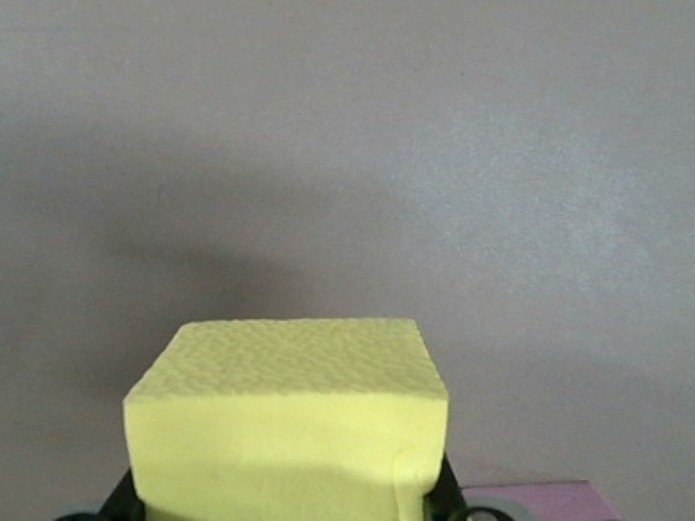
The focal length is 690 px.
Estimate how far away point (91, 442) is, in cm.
30.6
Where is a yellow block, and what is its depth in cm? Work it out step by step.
Position in the image: (288, 438)
Opposite edges: (133, 474), (437, 474)
Apparent size = 437 - 133 = 304 px
Actual size ≈ 5.4 cm
Distance from the camera = focal length · actual size / apparent size = 690 · 5.4 / 304 = 12.3 cm
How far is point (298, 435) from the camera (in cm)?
12.0
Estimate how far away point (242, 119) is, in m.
0.303
